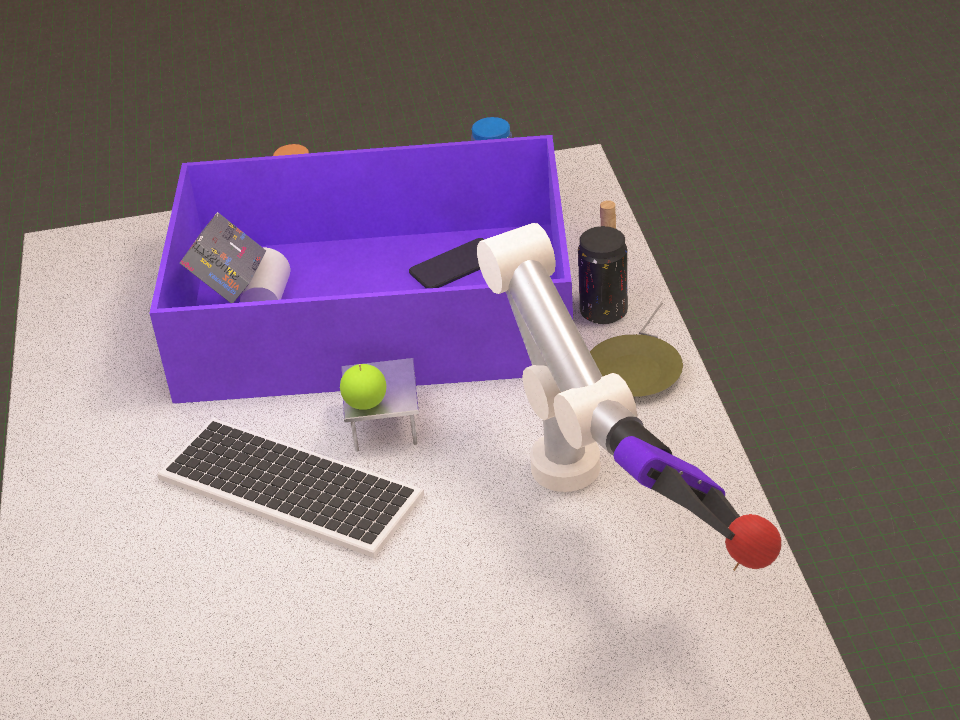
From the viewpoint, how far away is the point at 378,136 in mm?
4279

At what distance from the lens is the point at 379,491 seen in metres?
2.10

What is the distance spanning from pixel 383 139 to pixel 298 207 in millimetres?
1743

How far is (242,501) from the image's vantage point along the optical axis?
2113 mm

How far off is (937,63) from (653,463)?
301.0cm

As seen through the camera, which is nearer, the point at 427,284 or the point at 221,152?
the point at 427,284

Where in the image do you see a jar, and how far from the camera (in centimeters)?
(603, 275), 231.6 centimeters

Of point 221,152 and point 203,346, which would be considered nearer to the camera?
point 203,346

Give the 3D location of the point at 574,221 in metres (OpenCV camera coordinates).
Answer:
(0.159, -0.233, 2.603)

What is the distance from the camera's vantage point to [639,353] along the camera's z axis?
2.31 m

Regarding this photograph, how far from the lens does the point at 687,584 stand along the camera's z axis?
196.0cm

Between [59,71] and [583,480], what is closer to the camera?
[583,480]

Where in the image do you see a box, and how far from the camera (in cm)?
(224,258), 224.2 cm

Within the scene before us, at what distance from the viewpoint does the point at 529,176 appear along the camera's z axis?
8.317 ft

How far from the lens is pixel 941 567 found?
115.03 inches

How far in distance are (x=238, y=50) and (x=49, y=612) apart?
3.02m

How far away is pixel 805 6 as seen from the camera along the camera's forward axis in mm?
4697

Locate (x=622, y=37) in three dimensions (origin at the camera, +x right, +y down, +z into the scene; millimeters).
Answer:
(425, -962, 4624)

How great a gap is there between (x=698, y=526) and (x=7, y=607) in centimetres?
90.6
